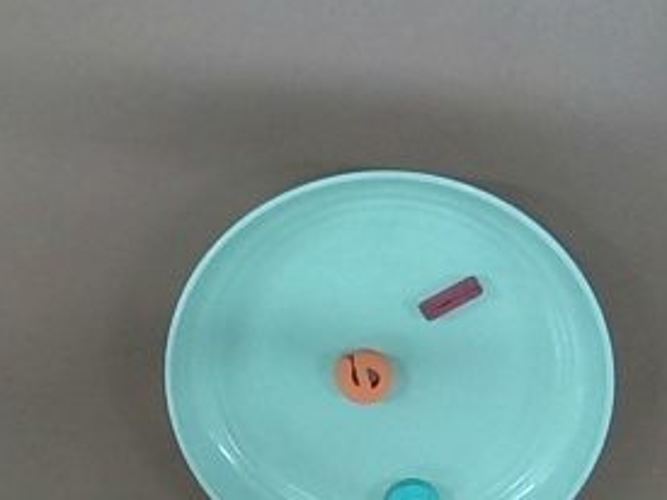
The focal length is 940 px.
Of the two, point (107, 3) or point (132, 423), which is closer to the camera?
point (107, 3)

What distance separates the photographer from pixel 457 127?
408 millimetres

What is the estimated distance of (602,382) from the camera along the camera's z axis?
0.411 metres

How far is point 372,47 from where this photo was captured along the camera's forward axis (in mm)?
401

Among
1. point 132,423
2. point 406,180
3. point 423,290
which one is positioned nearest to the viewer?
point 406,180

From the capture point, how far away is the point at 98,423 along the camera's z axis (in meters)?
0.458

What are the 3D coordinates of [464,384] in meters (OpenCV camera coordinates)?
(0.060, 0.062, 0.434)

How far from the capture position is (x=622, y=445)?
0.442m

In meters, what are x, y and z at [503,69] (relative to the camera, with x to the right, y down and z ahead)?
(0.071, -0.076, 0.400)

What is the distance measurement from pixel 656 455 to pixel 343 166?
199mm

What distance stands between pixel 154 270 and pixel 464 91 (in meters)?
0.162

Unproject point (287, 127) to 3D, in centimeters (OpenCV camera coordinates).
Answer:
(-2.1, -5.3, 41.3)

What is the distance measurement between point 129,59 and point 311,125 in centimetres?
8.4

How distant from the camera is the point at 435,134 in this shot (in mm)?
409

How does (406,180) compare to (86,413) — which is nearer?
(406,180)

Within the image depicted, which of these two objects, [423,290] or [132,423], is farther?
[132,423]

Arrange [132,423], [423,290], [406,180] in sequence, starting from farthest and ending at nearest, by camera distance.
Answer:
[132,423], [423,290], [406,180]

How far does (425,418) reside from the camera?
44.1cm

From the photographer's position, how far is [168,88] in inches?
16.21

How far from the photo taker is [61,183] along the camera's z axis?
1.398 ft

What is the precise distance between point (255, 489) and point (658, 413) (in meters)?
0.191

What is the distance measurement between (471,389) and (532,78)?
0.464 feet

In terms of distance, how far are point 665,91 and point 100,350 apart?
0.917ft
